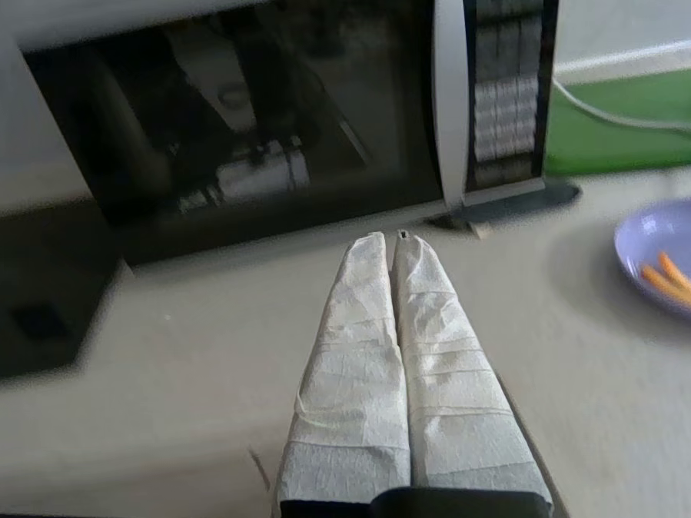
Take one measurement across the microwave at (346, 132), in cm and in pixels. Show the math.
Real size ≈ 48.5 cm
Edges: (61, 132), (544, 132)
Size in the image = 544 - 61 = 483 px
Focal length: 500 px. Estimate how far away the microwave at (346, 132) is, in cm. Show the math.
Distance = focal length * real size / size in the image = 500 * 48.5 / 483 = 50.2 cm
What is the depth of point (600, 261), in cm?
49.2
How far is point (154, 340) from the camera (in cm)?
50.6
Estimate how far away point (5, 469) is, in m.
0.41
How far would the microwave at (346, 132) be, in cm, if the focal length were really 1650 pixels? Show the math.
Distance = focal length * real size / size in the image = 1650 * 48.5 / 483 = 165.7 cm
